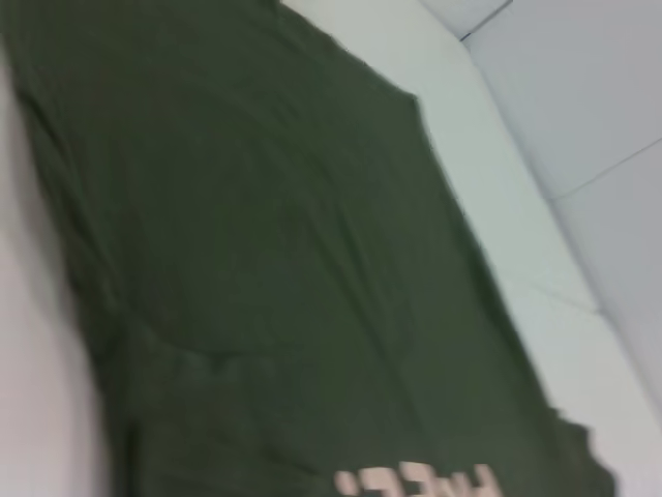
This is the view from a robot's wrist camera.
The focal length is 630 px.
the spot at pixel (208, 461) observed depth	28.5 centimeters
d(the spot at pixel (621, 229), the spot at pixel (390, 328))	62.4 centimeters
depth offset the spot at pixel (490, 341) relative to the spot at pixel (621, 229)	-35.8 centimeters
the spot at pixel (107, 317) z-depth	28.0 centimeters
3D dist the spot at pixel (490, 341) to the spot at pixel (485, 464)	14.6 centimeters
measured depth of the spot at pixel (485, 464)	46.5 centimeters
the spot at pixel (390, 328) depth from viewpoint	46.7 centimeters
